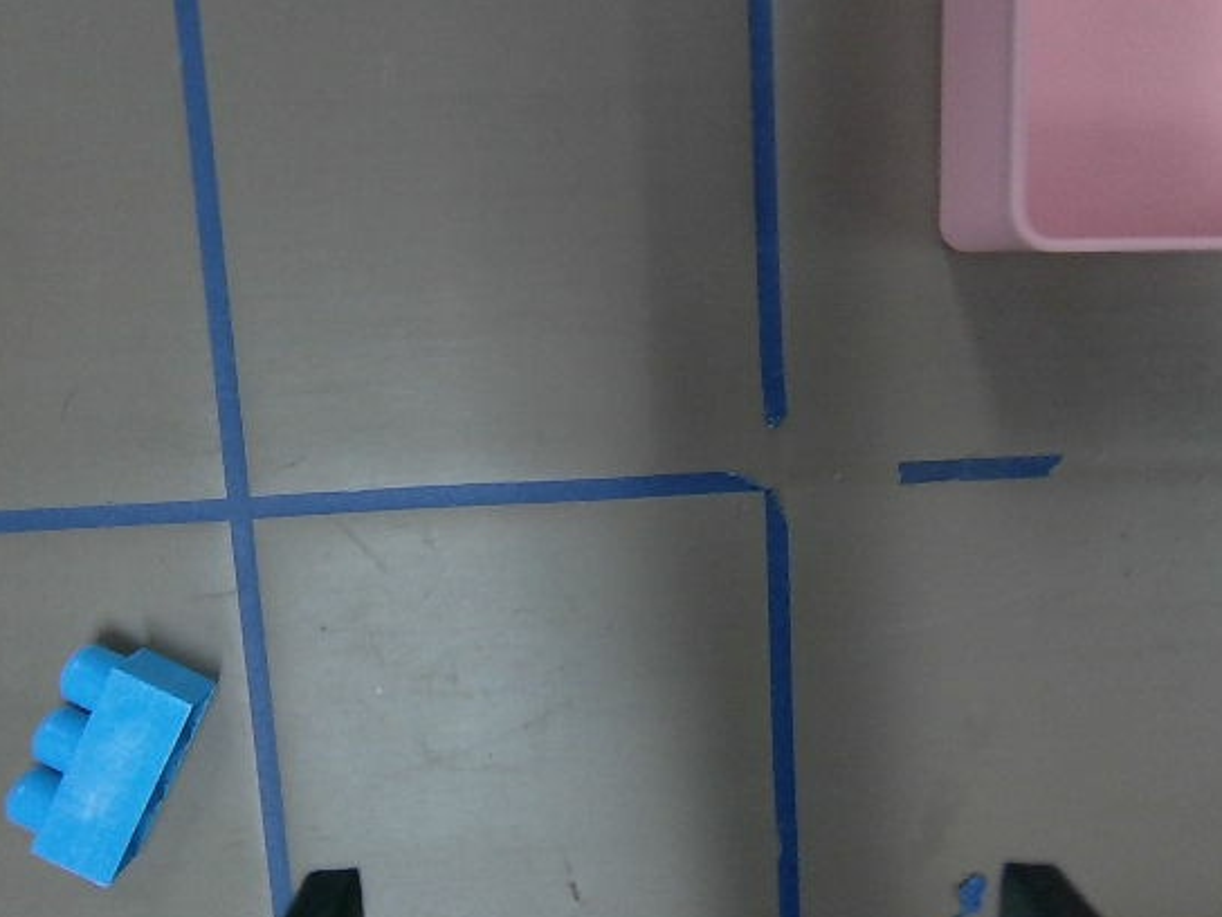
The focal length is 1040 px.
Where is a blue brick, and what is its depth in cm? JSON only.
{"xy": [113, 749], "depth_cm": 45.0}
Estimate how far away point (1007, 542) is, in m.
0.48
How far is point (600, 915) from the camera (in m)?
0.50
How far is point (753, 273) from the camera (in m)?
0.46
